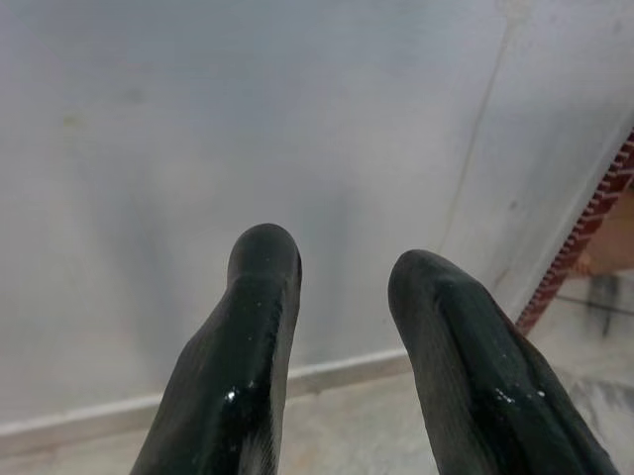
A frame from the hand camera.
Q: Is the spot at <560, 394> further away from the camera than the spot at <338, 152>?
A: No
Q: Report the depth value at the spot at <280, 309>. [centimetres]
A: Approximately 7.0 cm
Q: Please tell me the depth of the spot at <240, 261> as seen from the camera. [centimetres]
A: Approximately 8.7 cm
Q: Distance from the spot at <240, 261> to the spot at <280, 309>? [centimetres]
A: Approximately 2.1 cm
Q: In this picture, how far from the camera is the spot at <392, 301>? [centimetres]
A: Approximately 10.4 cm
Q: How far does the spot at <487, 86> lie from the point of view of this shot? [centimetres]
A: Approximately 57.2 cm
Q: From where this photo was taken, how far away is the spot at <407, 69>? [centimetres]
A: Approximately 52.3 cm
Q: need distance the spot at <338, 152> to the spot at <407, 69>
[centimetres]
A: Approximately 14.1 cm
